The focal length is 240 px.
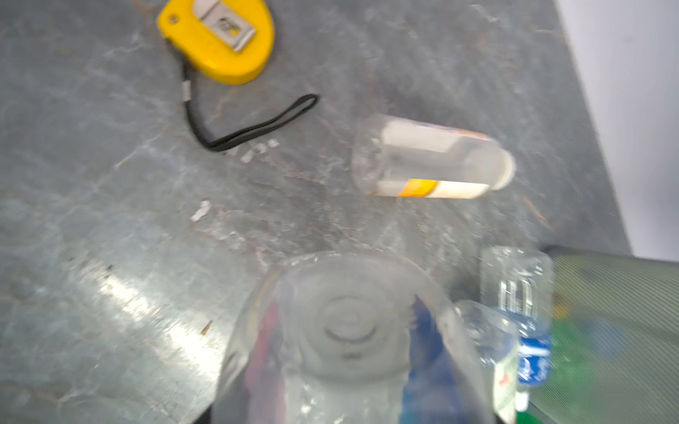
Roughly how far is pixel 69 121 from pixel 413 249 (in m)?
0.270

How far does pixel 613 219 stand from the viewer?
0.417m

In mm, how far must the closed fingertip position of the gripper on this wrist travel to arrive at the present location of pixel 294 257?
109

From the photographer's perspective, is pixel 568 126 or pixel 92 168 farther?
pixel 568 126

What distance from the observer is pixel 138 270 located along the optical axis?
6.16 inches

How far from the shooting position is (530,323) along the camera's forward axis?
0.236m

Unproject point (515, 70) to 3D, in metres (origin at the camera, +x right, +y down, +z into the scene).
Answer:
(0.210, -0.157, 0.290)

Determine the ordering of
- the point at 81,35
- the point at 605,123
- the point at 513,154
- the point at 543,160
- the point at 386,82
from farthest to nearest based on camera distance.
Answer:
the point at 605,123
the point at 543,160
the point at 513,154
the point at 386,82
the point at 81,35

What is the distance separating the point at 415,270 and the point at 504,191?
15.8 cm

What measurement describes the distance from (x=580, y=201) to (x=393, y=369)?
41.8 centimetres

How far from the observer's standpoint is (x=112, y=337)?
154mm

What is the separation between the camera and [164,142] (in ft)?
0.517

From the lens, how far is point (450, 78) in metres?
0.250

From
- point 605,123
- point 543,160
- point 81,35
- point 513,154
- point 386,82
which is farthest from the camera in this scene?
point 605,123

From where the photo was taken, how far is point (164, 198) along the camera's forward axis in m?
0.159

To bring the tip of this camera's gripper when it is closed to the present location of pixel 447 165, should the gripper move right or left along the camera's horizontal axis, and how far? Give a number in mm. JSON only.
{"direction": "right", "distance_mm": 82}

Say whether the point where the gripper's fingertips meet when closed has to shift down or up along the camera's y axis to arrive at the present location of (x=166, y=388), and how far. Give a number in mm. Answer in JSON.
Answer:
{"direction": "down", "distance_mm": 68}

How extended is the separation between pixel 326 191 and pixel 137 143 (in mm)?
131

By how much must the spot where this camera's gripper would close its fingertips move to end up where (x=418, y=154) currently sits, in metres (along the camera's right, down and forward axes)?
(0.055, -0.088, 0.079)

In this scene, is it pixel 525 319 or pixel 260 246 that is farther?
pixel 525 319

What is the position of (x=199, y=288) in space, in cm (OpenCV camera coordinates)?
(-10.2, 5.4, 17.1)

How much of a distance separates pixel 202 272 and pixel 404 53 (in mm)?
246

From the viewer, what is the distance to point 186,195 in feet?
0.539

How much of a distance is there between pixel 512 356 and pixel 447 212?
5.19 inches

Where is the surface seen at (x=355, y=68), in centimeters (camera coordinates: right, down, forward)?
(1.2, -11.4, 20.8)

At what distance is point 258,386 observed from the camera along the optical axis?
92 millimetres

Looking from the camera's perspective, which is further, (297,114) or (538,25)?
(538,25)
